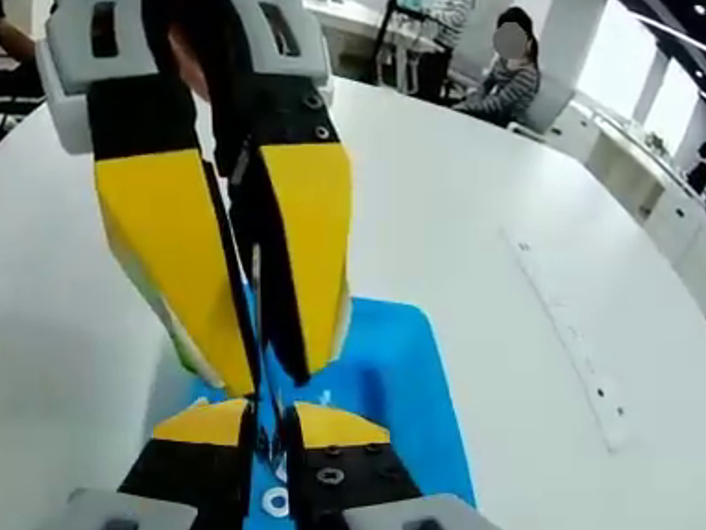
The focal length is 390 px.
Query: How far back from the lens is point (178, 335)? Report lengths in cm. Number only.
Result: 6.2
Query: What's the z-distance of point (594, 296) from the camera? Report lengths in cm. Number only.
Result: 42.7
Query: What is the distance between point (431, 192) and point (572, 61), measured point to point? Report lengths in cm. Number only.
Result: 440.5
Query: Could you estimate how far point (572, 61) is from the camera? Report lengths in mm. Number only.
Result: 3461
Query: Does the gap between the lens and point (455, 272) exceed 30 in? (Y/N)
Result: N
